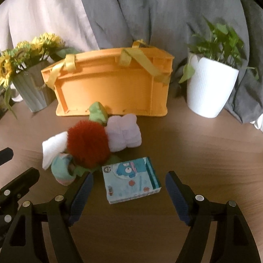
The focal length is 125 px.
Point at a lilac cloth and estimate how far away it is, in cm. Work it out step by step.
Position in the image: (124, 134)
Edges: (119, 115), (126, 147)
Size in the image = sqrt((126 - 119)**2 + (147 - 115)**2) = 33 px
Actual size ~ 5.0 cm
Distance from the camera = focal length * actual size / size in the image = 125 * 5.0 / 33 = 18.9 cm
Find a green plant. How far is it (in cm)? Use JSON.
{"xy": [210, 89], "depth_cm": 22.5}
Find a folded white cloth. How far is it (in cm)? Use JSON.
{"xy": [54, 147], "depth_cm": 22.7}
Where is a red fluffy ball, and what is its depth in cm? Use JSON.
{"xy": [87, 144], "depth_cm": 16.7}
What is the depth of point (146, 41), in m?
0.306
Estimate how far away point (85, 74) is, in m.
0.220
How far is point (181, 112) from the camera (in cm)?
30.3
